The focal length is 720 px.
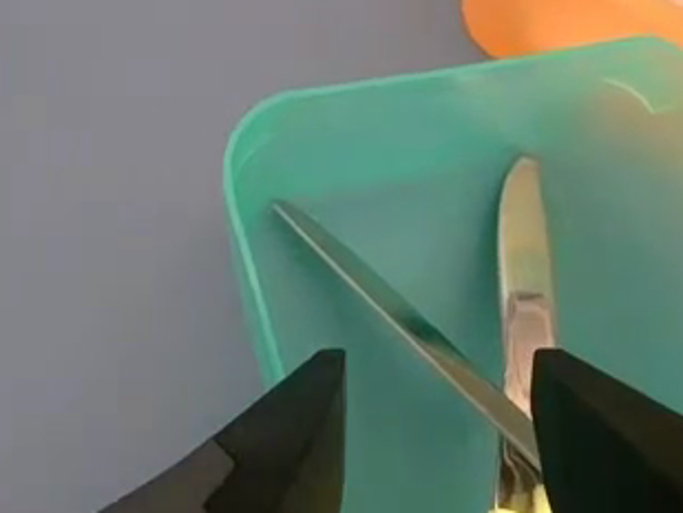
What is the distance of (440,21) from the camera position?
0.786 ft

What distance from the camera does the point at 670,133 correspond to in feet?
0.606

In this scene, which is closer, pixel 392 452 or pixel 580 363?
pixel 580 363

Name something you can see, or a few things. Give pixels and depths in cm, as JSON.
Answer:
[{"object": "teal flat tray", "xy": [642, 268], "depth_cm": 20.5}]

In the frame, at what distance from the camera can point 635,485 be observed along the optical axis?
0.236 feet

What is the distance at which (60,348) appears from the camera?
0.196 metres

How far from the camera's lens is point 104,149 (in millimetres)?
207

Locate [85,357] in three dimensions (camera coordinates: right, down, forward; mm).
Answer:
(-69, 27, 197)

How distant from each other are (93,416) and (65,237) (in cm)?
5.0

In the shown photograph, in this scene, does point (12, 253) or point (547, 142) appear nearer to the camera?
point (12, 253)

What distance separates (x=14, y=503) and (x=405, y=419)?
0.349 ft

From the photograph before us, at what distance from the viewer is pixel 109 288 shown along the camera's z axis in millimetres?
201

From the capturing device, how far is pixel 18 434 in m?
0.190

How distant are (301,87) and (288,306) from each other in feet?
0.227

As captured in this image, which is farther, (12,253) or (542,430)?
(12,253)

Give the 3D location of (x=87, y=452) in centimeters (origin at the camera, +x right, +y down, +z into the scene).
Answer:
(-6.7, 5.2, 19.2)

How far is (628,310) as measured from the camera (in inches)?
8.36

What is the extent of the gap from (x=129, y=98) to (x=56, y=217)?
1.60 inches
